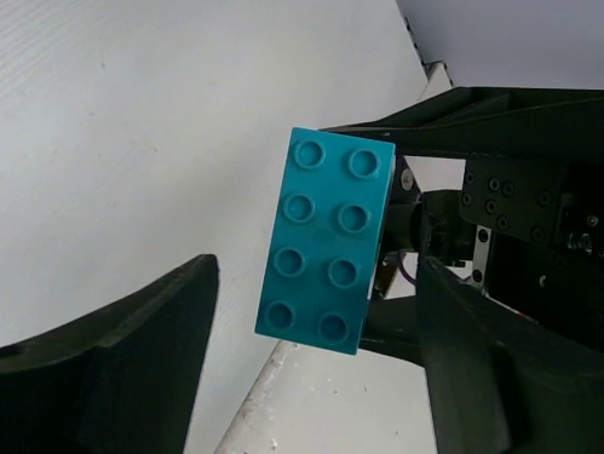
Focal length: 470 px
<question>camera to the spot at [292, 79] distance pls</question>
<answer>47 cm</answer>
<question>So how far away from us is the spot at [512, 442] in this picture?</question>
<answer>7 cm</answer>
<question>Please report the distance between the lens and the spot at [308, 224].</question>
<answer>14 cm</answer>
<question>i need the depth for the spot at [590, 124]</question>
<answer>14 cm</answer>
